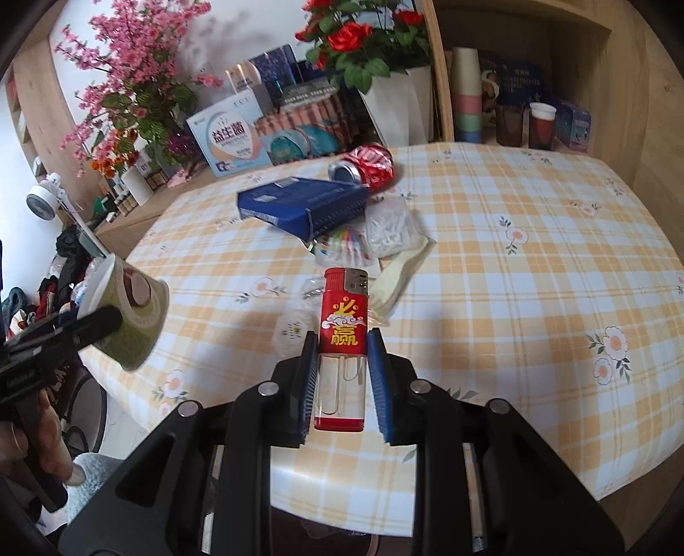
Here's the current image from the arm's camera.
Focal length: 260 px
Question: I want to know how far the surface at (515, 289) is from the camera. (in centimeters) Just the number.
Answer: 22.3

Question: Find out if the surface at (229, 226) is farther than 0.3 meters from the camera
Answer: Yes

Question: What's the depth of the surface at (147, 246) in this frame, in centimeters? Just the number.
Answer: 52.0

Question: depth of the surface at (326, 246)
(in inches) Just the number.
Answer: 11.2

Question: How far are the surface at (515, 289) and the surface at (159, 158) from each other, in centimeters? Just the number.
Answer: 133.3

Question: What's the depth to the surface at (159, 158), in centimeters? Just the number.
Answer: 90.2

